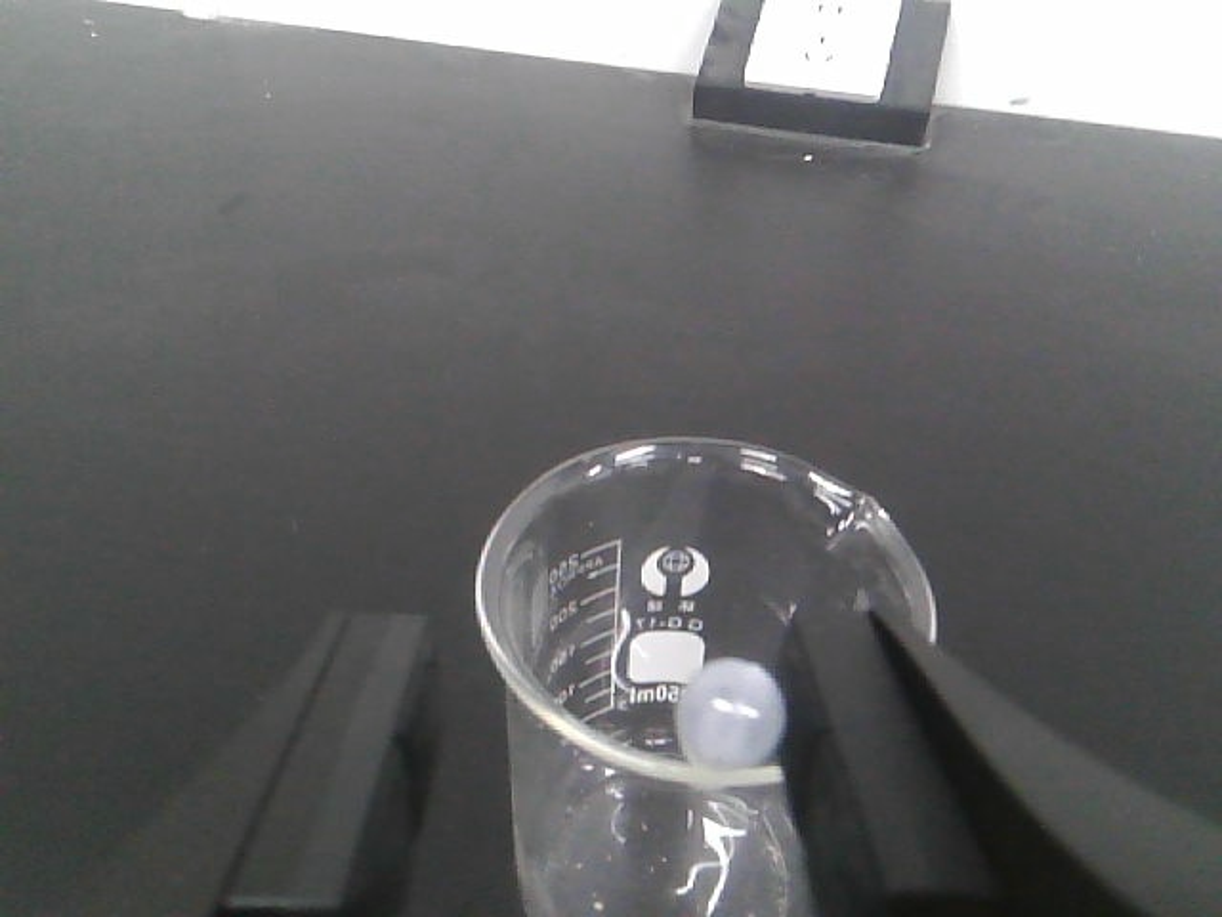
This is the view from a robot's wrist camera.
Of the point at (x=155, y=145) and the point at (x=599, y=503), the point at (x=155, y=145) is lower.
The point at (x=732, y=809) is 82 mm above the table.
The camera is 211 mm above the table.
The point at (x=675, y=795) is 85 mm above the table.
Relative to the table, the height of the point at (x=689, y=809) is 81 mm.
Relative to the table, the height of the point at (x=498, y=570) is 94 mm.
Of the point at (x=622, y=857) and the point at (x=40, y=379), the point at (x=622, y=857) is higher.
